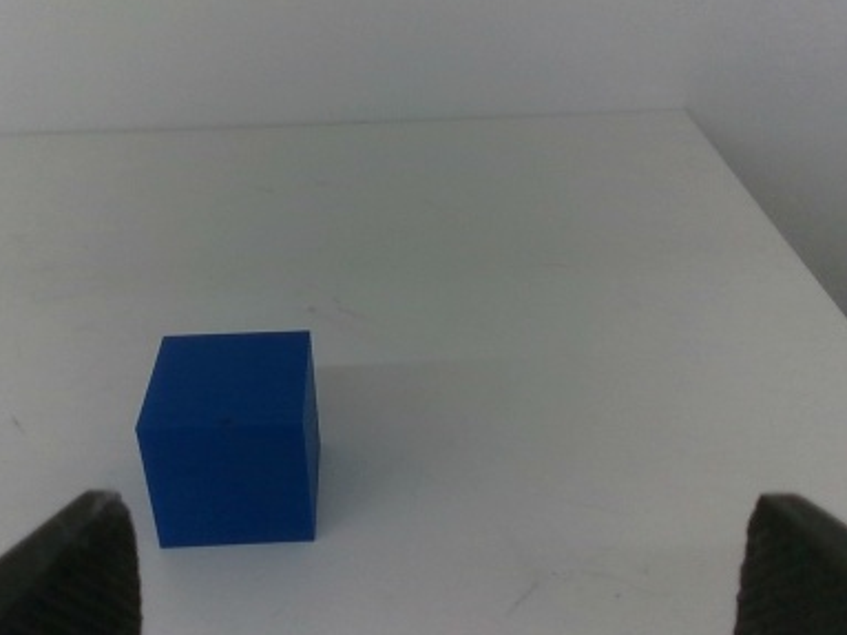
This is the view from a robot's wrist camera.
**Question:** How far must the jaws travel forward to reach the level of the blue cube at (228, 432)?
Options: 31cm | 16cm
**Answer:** 16cm

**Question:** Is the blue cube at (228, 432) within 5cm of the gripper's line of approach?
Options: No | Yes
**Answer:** No

